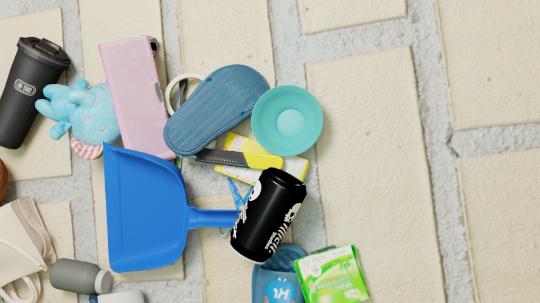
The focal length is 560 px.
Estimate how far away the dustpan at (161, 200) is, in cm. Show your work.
Edges: (106, 212), (240, 212)
True size across the view ≈ 23.8 cm
Size in the image = 240 − 106 = 134 px
Depth = focal length × true size ÷ size in the image = 560 × 23.8 ÷ 134 = 99.5 cm
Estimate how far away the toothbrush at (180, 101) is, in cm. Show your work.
Edges: (183, 78), (180, 169)
True size across the view ≈ 16.9 cm
Size in the image = √((183 − 180)² + (169 − 78)²) = 91 px
Depth = focal length × true size ÷ size in the image = 560 × 16.9 ÷ 91 = 104.0 cm
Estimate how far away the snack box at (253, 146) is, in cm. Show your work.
Edges: (222, 148), (304, 178)
True size across the view ≈ 15.4 cm
Size in the image = √((304 − 222)² + (178 − 148)²) = 87 px
Depth = focal length × true size ÷ size in the image = 560 × 15.4 ÷ 87 = 99.1 cm
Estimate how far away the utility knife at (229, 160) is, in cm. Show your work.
Edges: (186, 157), (282, 167)
True size across the view ≈ 16.8 cm
Size in the image = √((282 − 186)² + (167 − 157)²) = 97 px
Depth = focal length × true size ÷ size in the image = 560 × 16.8 ÷ 97 = 97.0 cm
